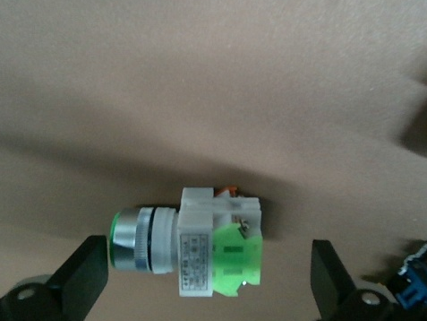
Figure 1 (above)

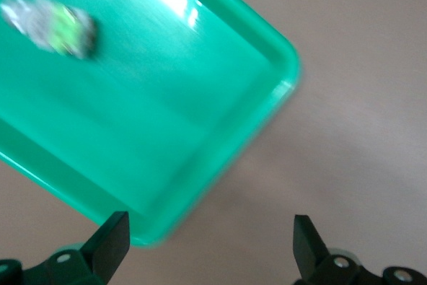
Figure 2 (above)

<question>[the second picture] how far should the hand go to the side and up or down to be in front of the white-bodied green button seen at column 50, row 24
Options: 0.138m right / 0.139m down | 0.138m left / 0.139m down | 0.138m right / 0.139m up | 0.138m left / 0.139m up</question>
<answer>0.138m left / 0.139m up</answer>
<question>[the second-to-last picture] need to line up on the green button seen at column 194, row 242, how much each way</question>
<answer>0.005m left / 0.020m up</answer>
